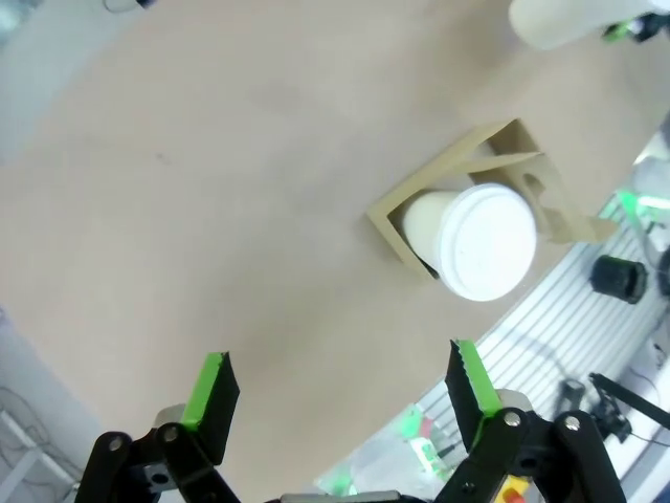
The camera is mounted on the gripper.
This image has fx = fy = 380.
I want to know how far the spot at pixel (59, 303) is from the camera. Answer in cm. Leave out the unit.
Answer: 38.7
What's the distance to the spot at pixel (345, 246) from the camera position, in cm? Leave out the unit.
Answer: 42.7
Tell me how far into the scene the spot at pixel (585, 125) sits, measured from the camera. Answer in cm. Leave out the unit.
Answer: 44.9
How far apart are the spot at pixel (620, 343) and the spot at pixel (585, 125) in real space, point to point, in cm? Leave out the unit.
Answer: 56.4
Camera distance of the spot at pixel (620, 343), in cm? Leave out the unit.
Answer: 70.4
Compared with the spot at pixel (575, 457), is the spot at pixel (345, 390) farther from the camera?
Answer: yes
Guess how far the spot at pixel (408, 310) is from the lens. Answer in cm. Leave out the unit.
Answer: 44.9
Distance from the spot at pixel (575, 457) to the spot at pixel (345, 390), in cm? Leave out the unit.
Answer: 39.9
